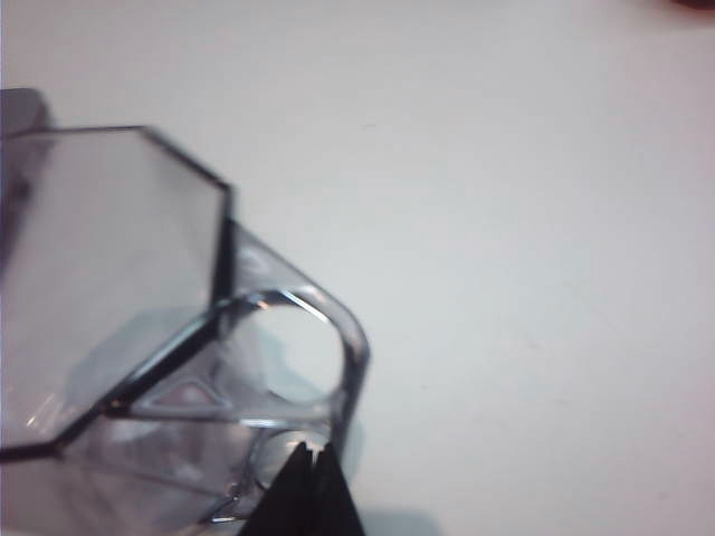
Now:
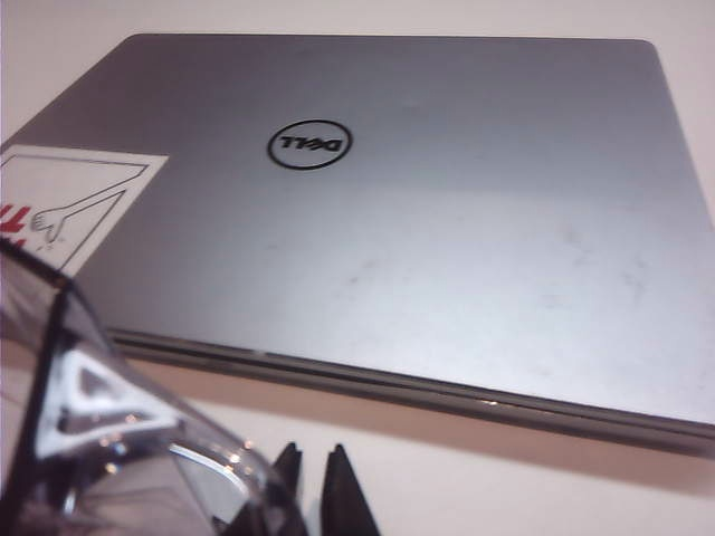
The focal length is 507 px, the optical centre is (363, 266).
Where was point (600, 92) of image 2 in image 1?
out of view
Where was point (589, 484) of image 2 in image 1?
out of view
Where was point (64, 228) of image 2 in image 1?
out of view
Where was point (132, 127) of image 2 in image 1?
out of view
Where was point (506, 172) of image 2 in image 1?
out of view
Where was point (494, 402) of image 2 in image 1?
out of view
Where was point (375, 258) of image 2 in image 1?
out of view
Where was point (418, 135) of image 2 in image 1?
out of view
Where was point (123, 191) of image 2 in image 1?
out of view
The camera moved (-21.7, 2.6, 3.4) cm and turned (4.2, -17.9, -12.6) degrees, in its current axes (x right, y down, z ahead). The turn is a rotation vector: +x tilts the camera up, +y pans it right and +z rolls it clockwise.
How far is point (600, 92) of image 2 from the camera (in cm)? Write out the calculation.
Same point in image 1: out of view, so can't triangulate
Depth ≈ 24.6 cm
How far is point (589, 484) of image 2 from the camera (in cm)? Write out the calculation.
Same point in image 1: out of view, so can't triangulate
Depth ≈ 14.6 cm
